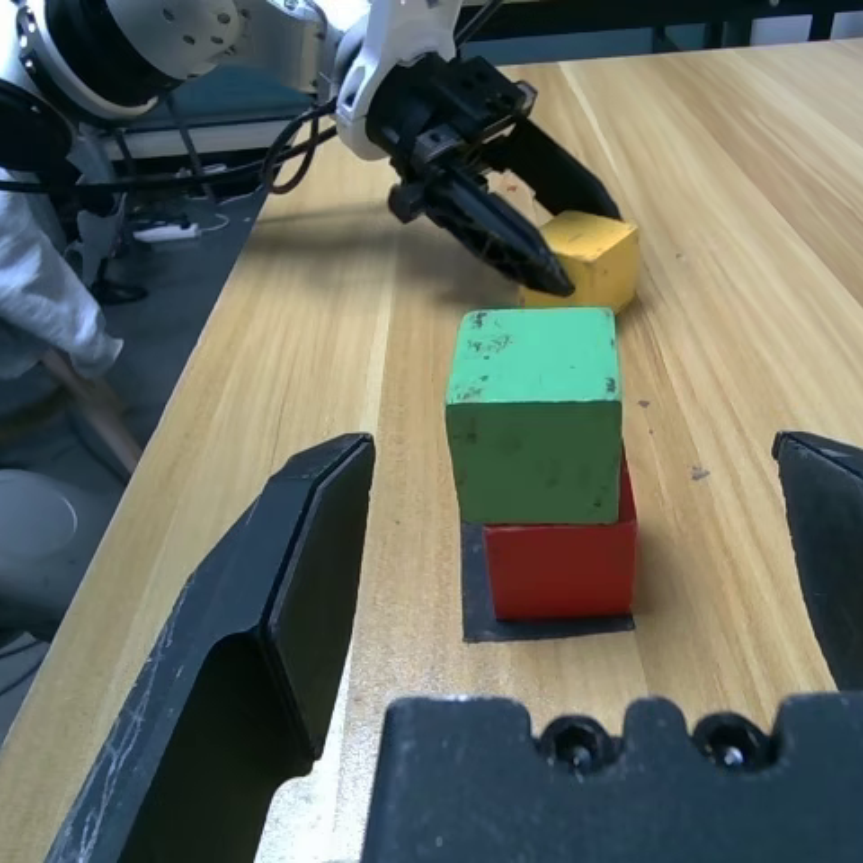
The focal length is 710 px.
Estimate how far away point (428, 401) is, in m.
0.280
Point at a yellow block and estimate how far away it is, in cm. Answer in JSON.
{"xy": [596, 247], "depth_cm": 29.5}
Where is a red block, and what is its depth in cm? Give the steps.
Location: (549, 570)
Edges: (485, 551), (637, 534)
Apparent size = sqrt((637 - 485)^2 + (551 - 534)^2) = 153 px
Physical size: about 3.9 cm
Depth = focal length * physical size / apparent size = 710 * 3.9 / 153 = 18.1 cm
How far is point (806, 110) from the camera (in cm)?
53.1
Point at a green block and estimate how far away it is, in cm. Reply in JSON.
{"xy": [536, 385], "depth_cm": 15.8}
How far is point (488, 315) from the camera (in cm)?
18.2
